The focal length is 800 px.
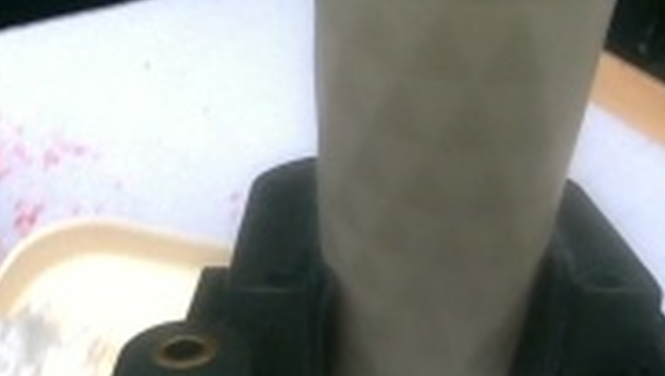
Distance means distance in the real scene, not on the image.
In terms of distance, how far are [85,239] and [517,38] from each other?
0.935 feet

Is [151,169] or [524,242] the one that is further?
[151,169]

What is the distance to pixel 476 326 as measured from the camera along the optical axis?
0.081 meters

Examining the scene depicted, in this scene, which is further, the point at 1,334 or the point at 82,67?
the point at 82,67

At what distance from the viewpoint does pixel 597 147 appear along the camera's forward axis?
17.21 inches

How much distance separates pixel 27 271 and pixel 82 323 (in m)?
0.030

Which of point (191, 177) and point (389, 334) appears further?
point (191, 177)

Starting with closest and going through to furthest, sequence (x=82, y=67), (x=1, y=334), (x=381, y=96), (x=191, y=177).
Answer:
(x=381, y=96)
(x=1, y=334)
(x=191, y=177)
(x=82, y=67)

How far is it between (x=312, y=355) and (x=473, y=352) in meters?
0.017

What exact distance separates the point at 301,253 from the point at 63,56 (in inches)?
15.75

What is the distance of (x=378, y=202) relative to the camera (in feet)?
0.238

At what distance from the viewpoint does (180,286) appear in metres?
0.327

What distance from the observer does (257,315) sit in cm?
7.7

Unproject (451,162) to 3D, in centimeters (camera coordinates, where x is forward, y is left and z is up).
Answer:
(6.8, -1.0, 0.2)

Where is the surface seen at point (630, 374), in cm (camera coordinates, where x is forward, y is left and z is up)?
(7.6, -2.9, -1.8)

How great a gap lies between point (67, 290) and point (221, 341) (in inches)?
10.15

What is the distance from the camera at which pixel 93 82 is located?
429mm

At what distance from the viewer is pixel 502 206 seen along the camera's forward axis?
0.071m

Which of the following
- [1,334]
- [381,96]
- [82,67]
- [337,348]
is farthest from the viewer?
[82,67]

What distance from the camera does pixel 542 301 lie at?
0.082 m

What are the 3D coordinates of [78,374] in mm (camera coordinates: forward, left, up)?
(281, 90, -66)

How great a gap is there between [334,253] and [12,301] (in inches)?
9.77

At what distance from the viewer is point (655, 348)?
72 mm
